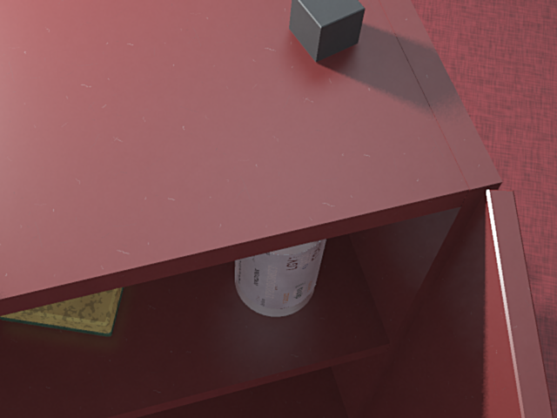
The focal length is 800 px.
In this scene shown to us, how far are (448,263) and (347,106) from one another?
118 mm

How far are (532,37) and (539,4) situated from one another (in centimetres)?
6.2

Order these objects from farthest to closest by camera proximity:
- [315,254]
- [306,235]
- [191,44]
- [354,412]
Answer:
[354,412] > [315,254] > [191,44] > [306,235]

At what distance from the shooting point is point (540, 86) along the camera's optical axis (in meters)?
1.041

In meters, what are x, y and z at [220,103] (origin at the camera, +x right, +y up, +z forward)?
(-0.031, 0.056, 0.426)

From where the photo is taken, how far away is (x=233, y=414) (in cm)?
78.9

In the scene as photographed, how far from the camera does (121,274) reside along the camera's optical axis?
0.378 metres

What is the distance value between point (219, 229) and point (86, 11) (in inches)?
6.31

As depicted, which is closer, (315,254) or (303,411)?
(315,254)

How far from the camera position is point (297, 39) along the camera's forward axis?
0.451 meters

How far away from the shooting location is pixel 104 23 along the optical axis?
449mm

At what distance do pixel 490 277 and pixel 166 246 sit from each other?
160 millimetres

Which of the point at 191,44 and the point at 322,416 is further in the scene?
the point at 322,416

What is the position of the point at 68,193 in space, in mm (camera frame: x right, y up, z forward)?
(-104, 8, 393)

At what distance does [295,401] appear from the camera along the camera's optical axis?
2.623 ft

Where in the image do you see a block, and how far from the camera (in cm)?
(326, 25), 42.1 cm

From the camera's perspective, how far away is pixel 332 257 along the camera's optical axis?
63.3 centimetres

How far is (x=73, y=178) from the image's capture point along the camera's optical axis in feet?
1.305
